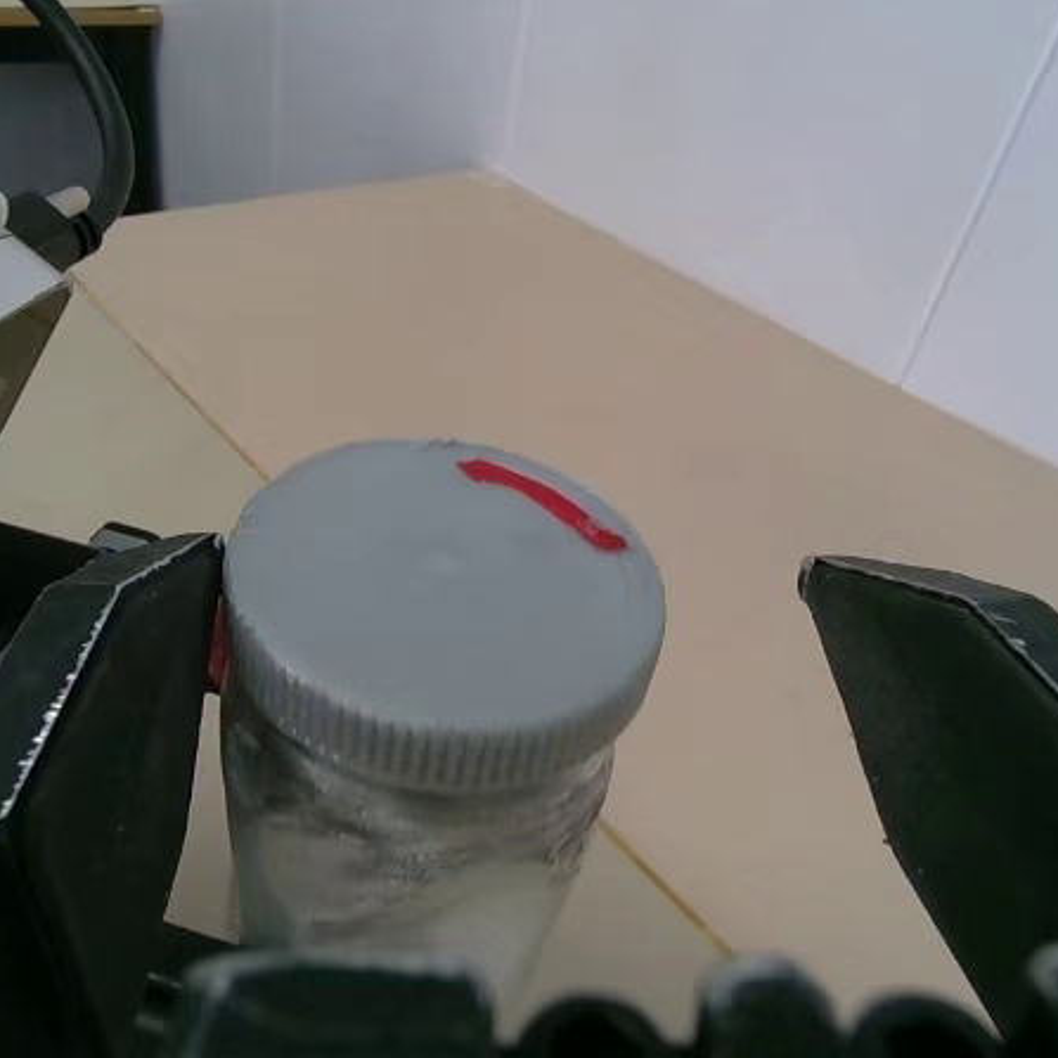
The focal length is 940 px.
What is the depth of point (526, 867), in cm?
9.4
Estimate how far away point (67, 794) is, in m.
0.062
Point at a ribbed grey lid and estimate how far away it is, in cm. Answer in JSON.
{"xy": [443, 633], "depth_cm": 8.6}
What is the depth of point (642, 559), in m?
0.099
